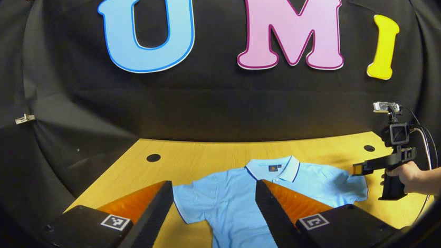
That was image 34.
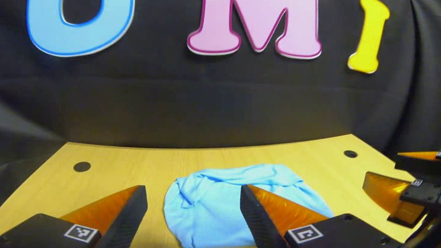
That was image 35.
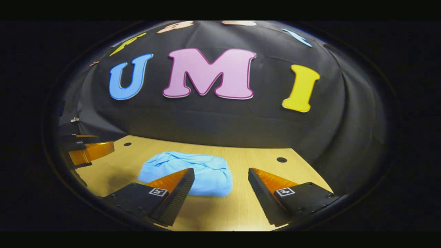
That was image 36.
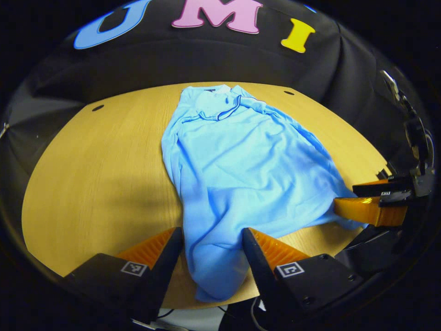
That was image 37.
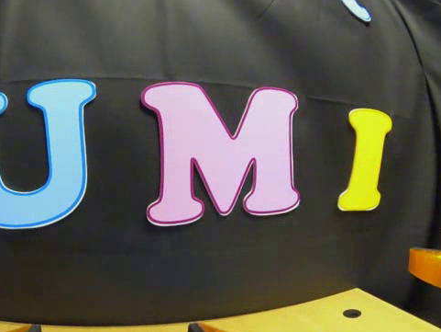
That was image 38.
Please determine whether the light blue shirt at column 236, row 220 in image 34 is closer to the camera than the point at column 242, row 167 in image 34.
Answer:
Yes
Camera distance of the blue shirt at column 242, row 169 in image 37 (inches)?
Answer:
8.1 in
